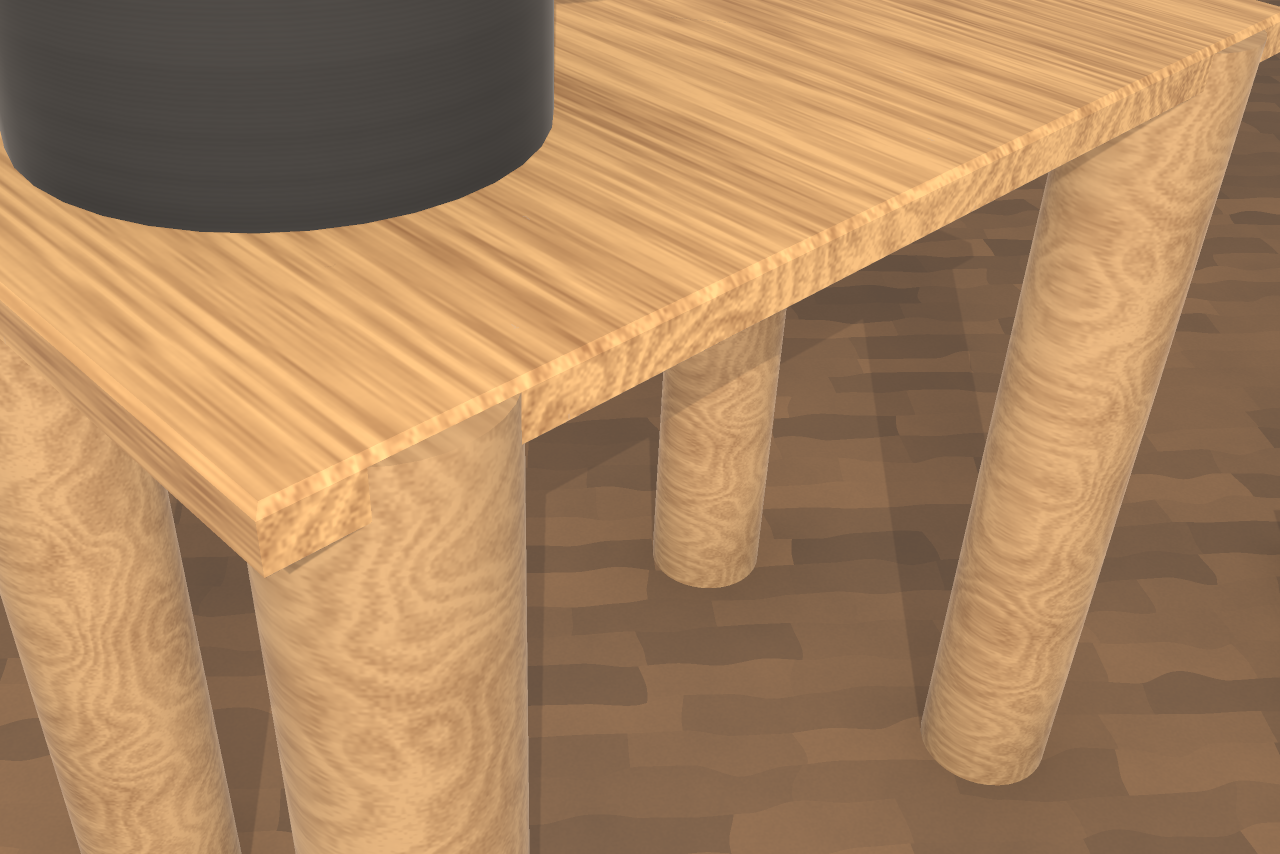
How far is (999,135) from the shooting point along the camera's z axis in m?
0.177

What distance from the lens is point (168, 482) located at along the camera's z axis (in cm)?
12.1

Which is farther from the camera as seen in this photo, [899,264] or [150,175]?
[899,264]

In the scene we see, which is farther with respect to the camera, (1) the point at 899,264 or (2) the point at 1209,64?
(1) the point at 899,264

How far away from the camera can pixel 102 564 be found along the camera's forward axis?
0.681ft

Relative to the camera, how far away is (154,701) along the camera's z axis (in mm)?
227

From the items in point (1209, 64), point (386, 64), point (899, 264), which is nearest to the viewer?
point (386, 64)

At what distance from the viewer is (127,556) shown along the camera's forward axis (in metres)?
0.210

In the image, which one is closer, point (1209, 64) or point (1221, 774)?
point (1209, 64)

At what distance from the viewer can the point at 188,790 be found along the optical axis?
0.243 m

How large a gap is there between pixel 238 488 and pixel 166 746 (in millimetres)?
140

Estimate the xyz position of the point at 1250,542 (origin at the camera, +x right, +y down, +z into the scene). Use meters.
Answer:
(0.168, 0.032, 0.378)

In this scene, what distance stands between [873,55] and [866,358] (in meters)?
0.254

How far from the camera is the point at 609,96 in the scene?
7.17 inches

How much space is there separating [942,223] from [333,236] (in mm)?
74

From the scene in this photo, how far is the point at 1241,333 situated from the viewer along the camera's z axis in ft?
1.543

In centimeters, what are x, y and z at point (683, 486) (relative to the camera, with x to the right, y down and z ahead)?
(1.1, 1.5, 33.8)

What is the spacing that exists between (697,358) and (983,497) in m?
0.076

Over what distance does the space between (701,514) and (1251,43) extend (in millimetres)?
171

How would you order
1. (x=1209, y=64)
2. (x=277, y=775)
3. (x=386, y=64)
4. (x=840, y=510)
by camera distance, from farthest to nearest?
(x=840, y=510) > (x=277, y=775) > (x=1209, y=64) > (x=386, y=64)

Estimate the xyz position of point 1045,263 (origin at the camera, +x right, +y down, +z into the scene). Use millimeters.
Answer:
(71, -29, 239)

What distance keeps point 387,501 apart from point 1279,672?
28.8 cm

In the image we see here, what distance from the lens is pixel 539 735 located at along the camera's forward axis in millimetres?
312
